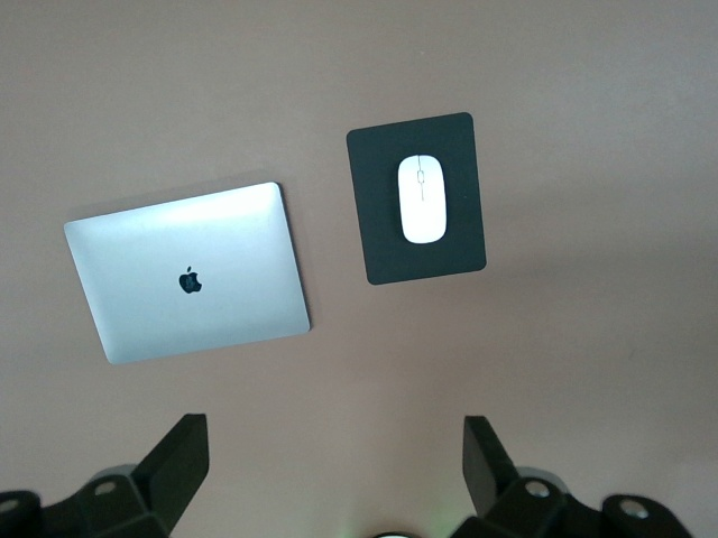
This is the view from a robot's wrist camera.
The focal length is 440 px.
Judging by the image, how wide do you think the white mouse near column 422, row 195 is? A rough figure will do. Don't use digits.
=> Six centimetres
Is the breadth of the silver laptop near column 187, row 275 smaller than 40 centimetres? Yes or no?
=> Yes
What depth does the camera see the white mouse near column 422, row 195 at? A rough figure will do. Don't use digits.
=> Fifty-five centimetres
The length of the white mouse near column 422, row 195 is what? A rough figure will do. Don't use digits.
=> Eleven centimetres
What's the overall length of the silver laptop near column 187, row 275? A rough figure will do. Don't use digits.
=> Thirty centimetres
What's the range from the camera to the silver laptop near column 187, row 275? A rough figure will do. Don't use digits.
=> Sixty centimetres
